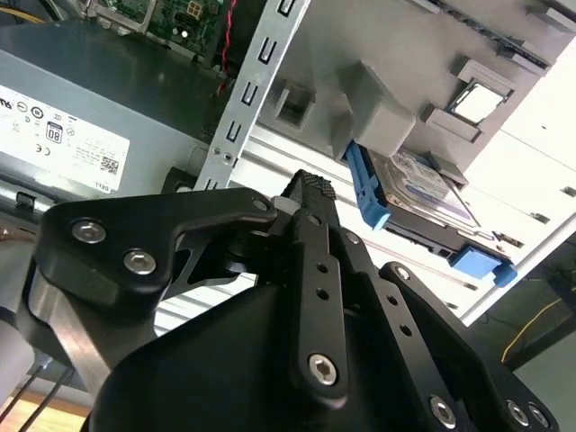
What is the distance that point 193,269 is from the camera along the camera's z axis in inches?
3.93

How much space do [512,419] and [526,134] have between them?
366mm

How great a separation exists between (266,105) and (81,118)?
0.184m

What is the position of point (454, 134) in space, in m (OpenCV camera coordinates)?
(0.162, -0.077, 0.342)

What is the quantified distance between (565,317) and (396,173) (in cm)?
185.1

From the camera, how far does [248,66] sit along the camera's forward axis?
17.0 centimetres

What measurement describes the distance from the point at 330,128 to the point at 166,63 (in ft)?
0.529

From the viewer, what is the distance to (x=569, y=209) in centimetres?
39.9

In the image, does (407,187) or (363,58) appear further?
(363,58)

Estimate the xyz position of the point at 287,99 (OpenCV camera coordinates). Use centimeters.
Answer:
(0.1, -10.6, 32.8)

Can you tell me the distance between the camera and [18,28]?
214mm

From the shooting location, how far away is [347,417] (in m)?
0.064

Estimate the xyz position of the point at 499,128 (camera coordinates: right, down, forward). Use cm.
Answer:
(20.9, -8.5, 34.7)

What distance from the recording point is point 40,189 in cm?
22.7

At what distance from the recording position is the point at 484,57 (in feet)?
1.021

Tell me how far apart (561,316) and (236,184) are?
184.4cm

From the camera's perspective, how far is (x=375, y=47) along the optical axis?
0.314 metres

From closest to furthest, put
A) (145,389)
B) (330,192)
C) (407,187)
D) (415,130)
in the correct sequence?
(145,389), (330,192), (407,187), (415,130)

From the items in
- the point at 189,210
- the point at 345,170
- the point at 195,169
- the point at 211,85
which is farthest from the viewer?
the point at 345,170

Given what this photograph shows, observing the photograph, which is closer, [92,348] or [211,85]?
[92,348]

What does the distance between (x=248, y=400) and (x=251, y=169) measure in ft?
1.124

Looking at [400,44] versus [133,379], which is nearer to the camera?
[133,379]

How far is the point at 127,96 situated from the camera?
208 millimetres
